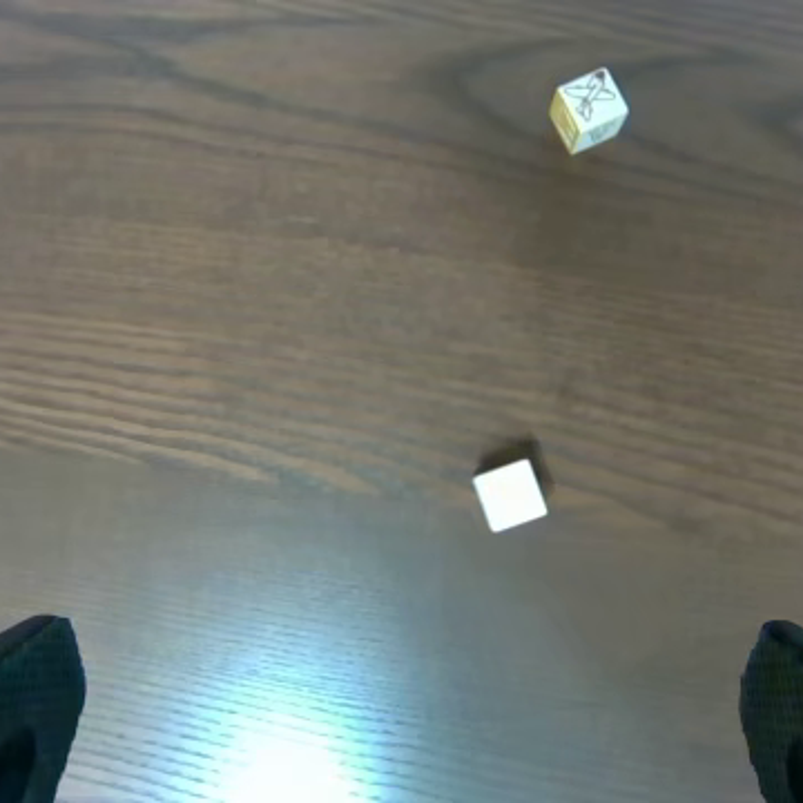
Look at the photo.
the white block at x=511, y=496 from gripper fingertips: 0.287 metres
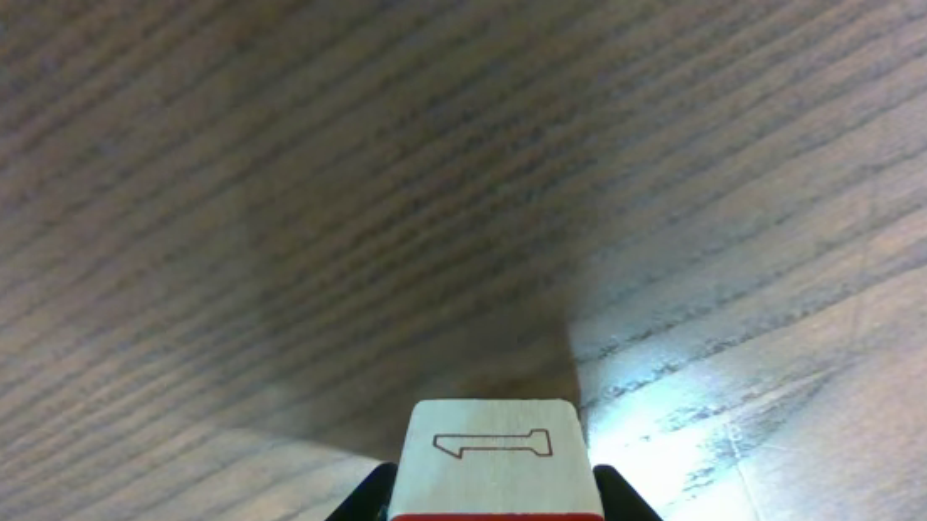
the block at x=496, y=461 from gripper fingertips: 0.015 metres
